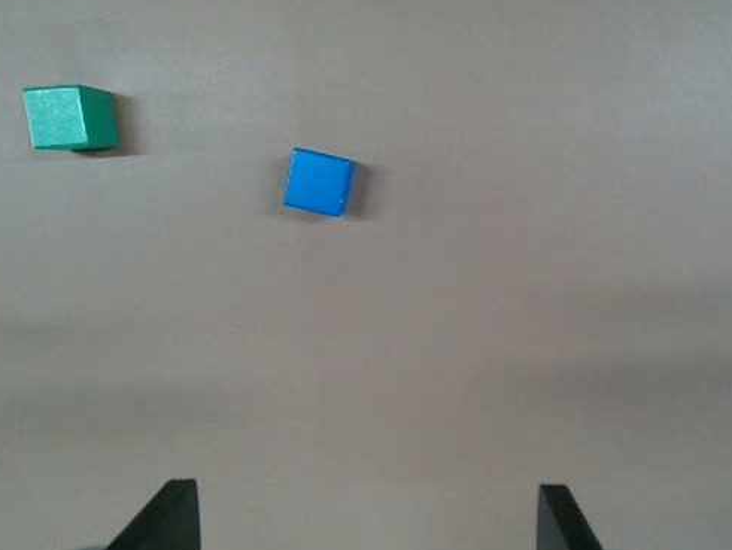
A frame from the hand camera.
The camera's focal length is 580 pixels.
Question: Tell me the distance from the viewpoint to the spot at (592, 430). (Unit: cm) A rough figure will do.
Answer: 56 cm

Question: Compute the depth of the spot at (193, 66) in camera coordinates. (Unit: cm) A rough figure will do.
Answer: 54 cm

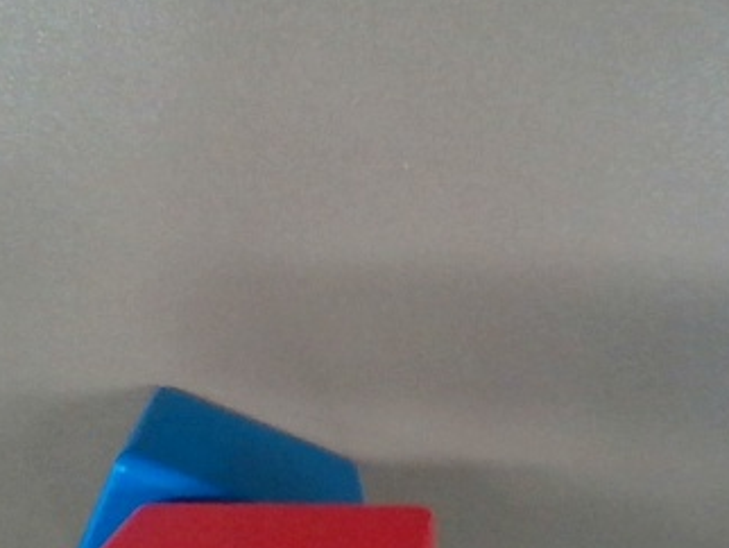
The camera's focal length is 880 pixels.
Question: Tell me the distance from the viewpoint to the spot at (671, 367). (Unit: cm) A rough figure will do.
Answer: 20 cm

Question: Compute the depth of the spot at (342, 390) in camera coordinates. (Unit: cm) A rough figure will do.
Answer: 20 cm

